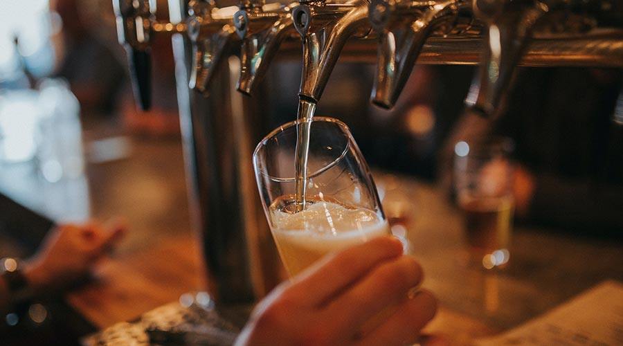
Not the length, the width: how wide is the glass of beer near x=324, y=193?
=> 2.9 in.
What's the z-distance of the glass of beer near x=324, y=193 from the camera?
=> 22.2 in.
